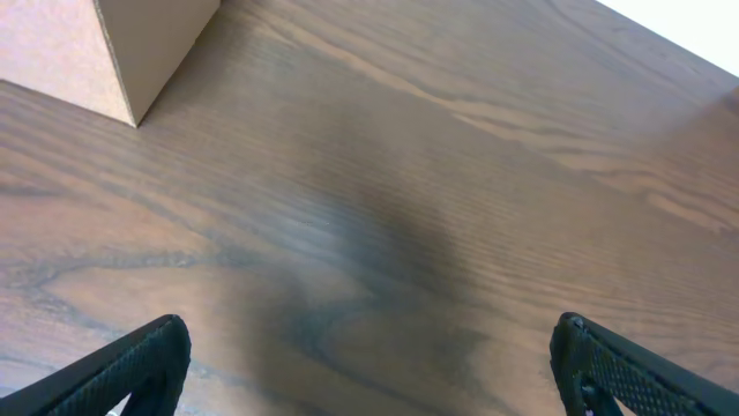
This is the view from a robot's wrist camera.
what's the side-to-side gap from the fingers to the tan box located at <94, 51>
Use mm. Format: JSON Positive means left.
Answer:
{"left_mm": 135}
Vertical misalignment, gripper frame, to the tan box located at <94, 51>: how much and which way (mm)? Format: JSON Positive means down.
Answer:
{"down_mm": -65}
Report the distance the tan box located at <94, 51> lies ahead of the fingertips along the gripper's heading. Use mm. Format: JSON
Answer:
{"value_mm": 125}
